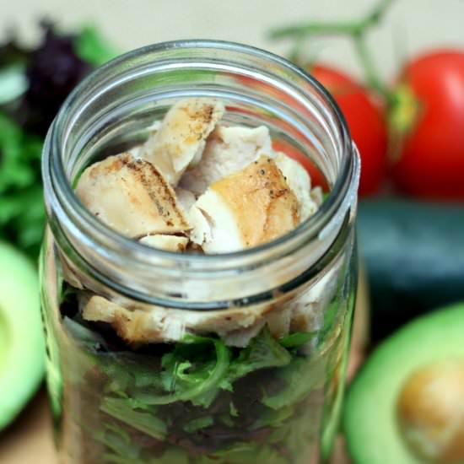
**How wide is the jar rim at (x=191, y=262), for grasping purposes, in meters? Format: JSON**
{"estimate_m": 0.080}

**Edge to edge, how wide is the jar mouth opening, in meters? Format: JSON**
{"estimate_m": 0.081}

**depth from camera for the red tomato at (x=360, y=124)
(in meters) Format: JSON**
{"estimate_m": 0.663}

